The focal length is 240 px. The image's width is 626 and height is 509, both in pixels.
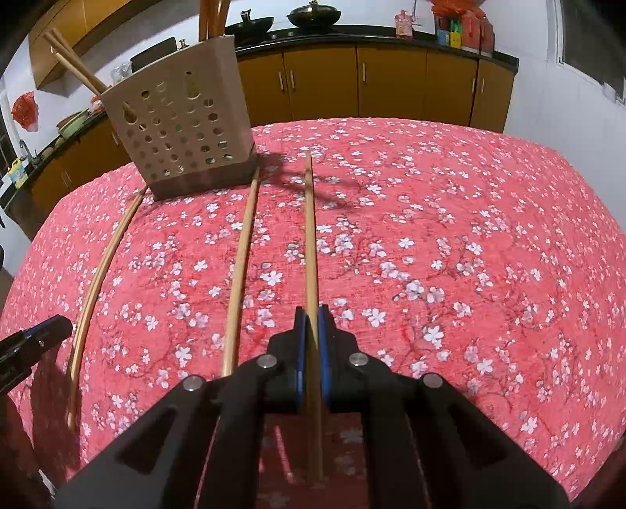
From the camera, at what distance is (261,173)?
0.230 meters

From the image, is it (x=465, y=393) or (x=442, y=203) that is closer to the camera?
(x=465, y=393)

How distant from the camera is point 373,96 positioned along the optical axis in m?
1.103

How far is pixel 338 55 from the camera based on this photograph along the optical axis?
0.909 metres

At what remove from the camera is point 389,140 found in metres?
0.259

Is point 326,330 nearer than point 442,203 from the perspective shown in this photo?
Yes

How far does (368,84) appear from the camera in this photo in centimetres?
104.3

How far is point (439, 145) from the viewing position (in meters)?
0.252

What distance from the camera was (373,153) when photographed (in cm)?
23.9

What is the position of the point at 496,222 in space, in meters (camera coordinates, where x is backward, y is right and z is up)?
(-0.163, 0.161, 0.029)

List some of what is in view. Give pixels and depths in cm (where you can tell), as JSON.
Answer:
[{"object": "dark counter", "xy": [378, 38]}, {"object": "beige perforated utensil holder", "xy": [183, 118], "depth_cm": 16.1}]

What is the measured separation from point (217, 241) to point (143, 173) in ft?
0.449

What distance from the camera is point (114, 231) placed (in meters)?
0.207

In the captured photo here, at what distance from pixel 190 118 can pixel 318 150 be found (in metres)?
0.141

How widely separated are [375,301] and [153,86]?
0.235 m

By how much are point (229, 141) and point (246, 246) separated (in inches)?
3.98

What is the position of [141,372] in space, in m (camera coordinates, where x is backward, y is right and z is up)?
(-0.113, -0.111, -0.075)
